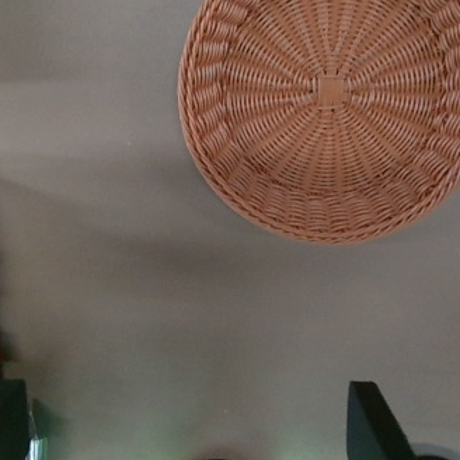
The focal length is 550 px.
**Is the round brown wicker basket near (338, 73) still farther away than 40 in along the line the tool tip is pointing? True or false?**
False

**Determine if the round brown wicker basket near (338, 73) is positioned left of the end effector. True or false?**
False

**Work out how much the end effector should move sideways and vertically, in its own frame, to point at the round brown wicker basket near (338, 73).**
4.7 in to the right / 5.0 in up

